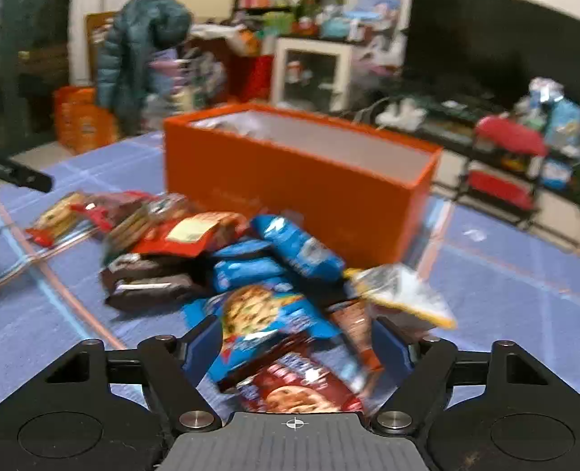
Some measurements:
If I drew a straight line from the surface at column 293, row 72 to the surface at column 177, row 71, how long would it be (centimeters)? Roughly is fine. Format: JSON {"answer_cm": 77}
Work out whether the surface at column 355, row 248 or the surface at column 459, row 107 is the more distant one. Format: JSON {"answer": "surface at column 459, row 107"}
How far does the camera sit from the surface at column 297, row 297 (centimeters)? Roughly is fine. Format: JSON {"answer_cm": 26}
camera to the surface at column 177, row 71 distance pls
Give it in centimeters. Roughly is fine. Format: JSON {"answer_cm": 134}
How far does the camera sit from the surface at column 119, row 187 (centimeters)? Roughly is fine. Format: JSON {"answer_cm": 44}
How far into the scene is the surface at column 293, row 72, counting from the camera (centimeters)? Roughly is fine. Format: JSON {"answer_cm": 184}
How far away does the surface at column 333, row 401 sit from the point where this was shot (centimeters)? Roughly is fine. Format: JSON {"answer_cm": 17}
